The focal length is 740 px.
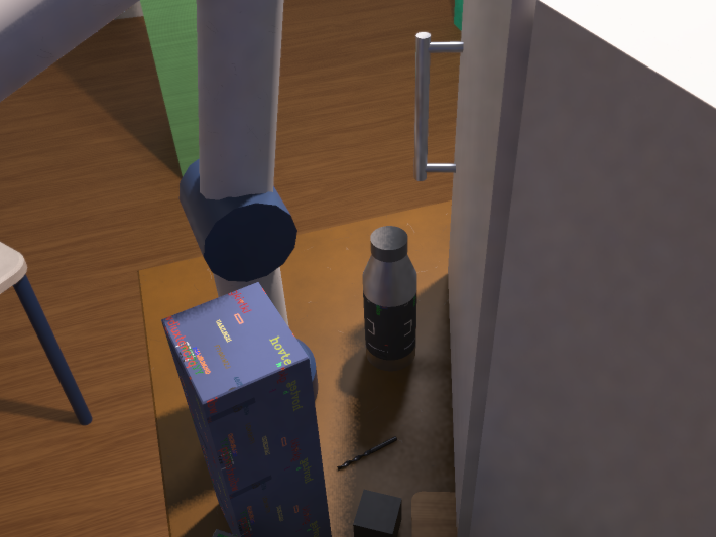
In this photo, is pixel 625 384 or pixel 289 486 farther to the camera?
pixel 289 486

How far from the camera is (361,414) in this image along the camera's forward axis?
63.1cm

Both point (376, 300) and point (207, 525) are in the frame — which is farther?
point (376, 300)

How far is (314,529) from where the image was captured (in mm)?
524

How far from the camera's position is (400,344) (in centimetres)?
64.3

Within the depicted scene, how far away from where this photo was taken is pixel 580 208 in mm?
280

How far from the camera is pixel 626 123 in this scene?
24.1cm

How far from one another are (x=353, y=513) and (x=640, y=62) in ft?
1.406

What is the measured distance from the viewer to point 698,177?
8.67 inches

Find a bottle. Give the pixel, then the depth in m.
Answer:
[389, 300], 0.605 m

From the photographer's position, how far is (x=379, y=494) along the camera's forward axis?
21.39 inches

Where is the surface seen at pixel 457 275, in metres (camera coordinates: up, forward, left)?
(-0.006, 0.587, -0.078)

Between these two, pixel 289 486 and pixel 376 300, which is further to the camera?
pixel 376 300

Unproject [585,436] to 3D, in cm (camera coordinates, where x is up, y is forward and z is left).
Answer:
(-7.4, 33.0, -10.0)

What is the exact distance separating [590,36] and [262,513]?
1.179 ft

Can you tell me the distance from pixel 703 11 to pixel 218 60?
26.2 cm

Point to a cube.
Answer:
(377, 521)

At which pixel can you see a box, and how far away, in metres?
[254, 418], 0.417 metres

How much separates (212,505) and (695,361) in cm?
42.5

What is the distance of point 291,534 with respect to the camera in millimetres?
513
